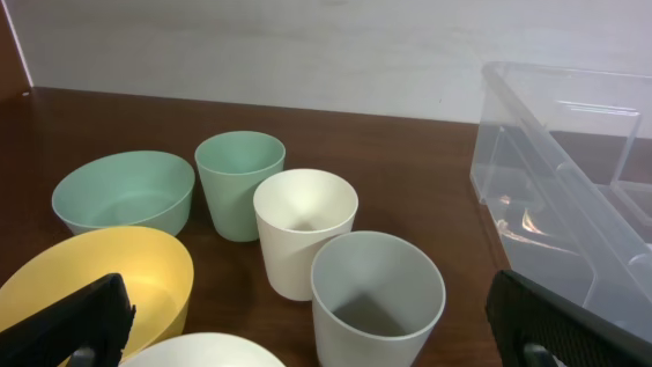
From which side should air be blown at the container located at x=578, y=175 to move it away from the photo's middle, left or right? Left.
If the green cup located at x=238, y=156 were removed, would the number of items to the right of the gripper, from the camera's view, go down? No.
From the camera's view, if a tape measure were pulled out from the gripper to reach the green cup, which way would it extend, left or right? Left.
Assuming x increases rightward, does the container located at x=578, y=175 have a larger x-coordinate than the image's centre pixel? Yes.
